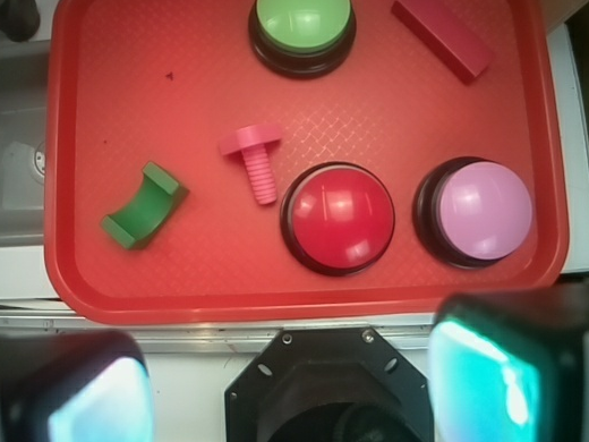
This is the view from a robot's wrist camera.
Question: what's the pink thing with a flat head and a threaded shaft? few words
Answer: a toy screw

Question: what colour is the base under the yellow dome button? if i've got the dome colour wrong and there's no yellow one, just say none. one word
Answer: None

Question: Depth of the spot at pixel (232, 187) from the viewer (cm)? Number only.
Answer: 30.2

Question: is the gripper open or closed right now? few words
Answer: open, jaws apart

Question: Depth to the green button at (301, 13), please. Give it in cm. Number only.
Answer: 28.6

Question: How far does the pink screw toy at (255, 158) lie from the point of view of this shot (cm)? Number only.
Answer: 28.0

